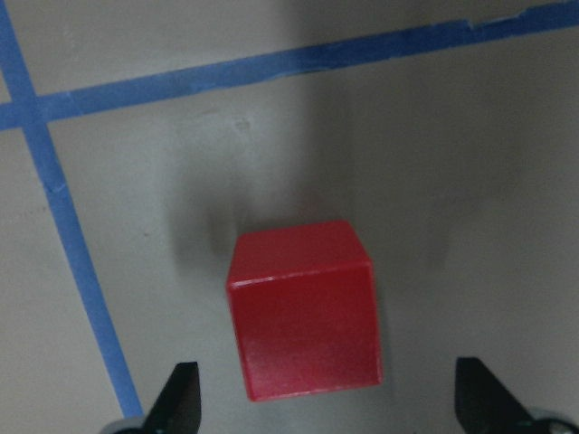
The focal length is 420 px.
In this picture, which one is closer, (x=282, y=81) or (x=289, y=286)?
(x=289, y=286)

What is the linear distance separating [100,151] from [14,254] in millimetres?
62

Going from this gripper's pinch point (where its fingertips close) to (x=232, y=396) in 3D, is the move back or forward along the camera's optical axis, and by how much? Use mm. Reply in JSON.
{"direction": "forward", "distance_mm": 50}

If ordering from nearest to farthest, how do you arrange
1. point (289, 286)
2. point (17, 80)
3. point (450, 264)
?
1. point (289, 286)
2. point (17, 80)
3. point (450, 264)

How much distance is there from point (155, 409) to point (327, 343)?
0.193ft

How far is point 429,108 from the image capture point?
17.2cm

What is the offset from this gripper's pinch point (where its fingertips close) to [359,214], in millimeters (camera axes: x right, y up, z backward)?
(17, 59, -25)

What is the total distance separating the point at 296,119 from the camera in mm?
172

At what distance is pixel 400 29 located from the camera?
0.535ft

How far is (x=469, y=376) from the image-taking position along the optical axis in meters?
0.134

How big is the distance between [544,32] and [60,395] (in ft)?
0.886

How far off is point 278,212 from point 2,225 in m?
0.118

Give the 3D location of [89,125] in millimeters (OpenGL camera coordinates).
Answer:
(-82, 38, -169)

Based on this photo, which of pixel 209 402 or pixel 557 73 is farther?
pixel 209 402

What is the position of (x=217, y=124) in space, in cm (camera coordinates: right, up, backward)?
(-3.0, 3.9, -17.1)

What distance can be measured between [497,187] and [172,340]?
164 mm

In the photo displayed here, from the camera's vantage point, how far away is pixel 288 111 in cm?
17.1

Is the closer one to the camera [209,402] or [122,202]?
[122,202]

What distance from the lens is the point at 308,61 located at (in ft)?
0.542

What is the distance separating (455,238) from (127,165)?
0.480 ft

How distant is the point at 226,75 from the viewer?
0.166 m

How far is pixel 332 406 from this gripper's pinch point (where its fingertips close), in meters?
0.066

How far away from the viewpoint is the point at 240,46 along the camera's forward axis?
6.41 inches

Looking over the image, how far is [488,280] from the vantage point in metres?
0.197

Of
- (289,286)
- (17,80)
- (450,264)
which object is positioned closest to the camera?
(289,286)

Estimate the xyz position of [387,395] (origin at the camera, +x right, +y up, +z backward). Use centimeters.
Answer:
(4.9, -9.0, -21.3)

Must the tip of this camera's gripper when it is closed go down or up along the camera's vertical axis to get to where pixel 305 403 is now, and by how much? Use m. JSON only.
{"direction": "down", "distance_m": 0.037}
